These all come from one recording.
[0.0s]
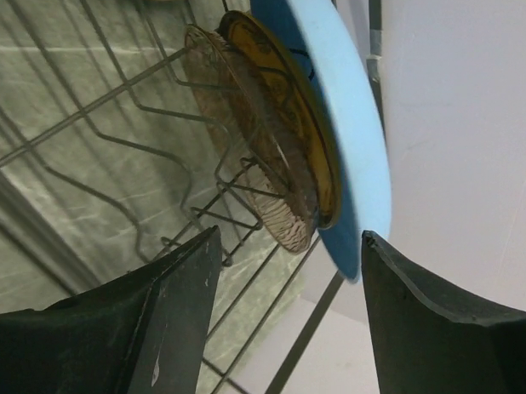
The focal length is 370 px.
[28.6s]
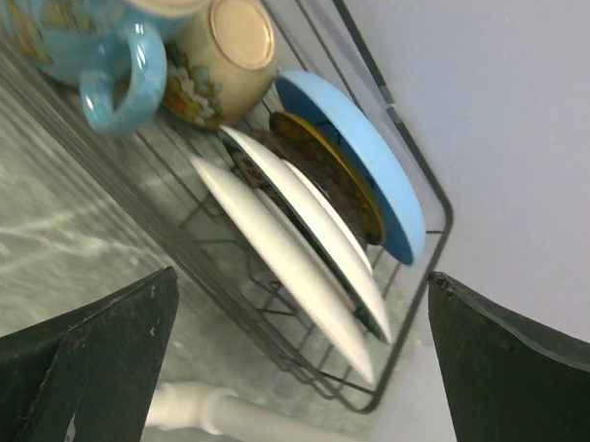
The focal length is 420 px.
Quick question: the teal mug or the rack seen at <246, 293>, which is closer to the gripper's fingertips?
The teal mug

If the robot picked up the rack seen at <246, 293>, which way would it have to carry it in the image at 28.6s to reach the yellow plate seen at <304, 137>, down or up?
Up

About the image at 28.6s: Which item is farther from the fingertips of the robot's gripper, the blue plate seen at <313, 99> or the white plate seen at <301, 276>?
The blue plate

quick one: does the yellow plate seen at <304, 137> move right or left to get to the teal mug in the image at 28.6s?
Left

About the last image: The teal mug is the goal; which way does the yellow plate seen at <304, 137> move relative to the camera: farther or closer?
Closer

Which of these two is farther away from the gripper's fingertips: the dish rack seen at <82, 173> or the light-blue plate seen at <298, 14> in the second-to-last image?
The dish rack

